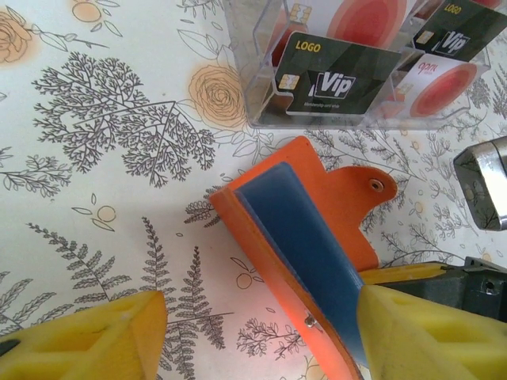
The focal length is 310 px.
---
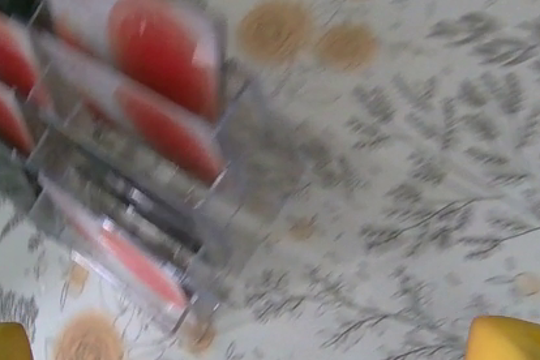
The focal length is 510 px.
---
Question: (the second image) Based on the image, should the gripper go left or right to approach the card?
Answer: left

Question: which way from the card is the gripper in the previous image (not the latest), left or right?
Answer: left

